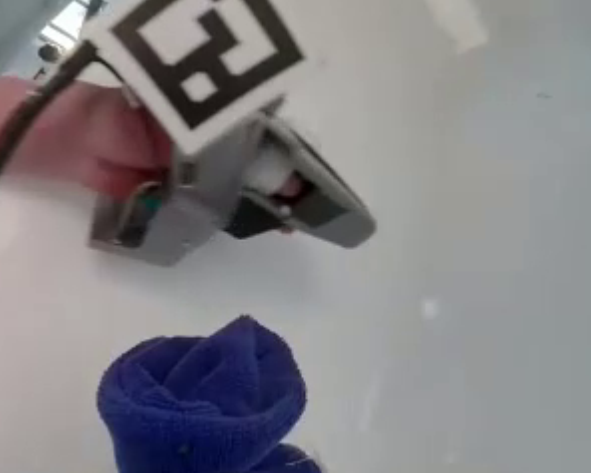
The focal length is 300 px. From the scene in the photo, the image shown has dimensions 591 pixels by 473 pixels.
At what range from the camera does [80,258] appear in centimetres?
17.0

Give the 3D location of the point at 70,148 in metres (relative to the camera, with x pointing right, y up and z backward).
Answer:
(-0.109, 0.054, -0.131)

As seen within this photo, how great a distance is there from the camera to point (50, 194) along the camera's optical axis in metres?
0.172

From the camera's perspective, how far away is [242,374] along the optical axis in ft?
0.279

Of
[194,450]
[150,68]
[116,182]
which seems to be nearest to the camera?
[194,450]

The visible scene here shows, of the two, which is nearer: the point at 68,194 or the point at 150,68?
the point at 150,68

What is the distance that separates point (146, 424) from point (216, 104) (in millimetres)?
115

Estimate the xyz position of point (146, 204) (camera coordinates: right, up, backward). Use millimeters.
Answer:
(-77, 21, -153)

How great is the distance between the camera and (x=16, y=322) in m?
0.126

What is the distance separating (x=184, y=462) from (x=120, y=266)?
16.3 centimetres

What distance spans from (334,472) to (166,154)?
288 millimetres

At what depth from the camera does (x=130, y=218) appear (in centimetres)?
15.5

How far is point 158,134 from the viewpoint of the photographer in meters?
0.141

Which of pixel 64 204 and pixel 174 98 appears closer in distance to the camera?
pixel 174 98

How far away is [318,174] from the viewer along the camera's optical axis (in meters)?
0.161

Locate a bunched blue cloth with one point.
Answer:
[196,414]

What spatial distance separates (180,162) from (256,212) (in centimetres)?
8.1

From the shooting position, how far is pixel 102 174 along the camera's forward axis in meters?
0.144
